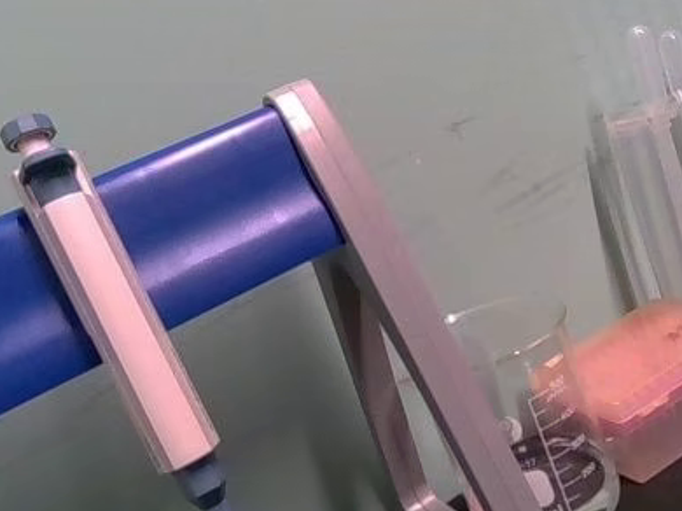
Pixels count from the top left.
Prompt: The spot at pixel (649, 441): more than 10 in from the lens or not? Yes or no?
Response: Yes.

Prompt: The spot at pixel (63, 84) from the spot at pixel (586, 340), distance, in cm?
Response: 43.8 cm.

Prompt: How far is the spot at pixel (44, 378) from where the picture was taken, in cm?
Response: 25.0 cm.

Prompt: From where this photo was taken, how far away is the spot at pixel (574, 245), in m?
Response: 0.565 m.

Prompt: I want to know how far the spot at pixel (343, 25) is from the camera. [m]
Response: 0.481 m.

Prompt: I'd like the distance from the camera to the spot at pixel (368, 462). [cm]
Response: 49.3 cm.

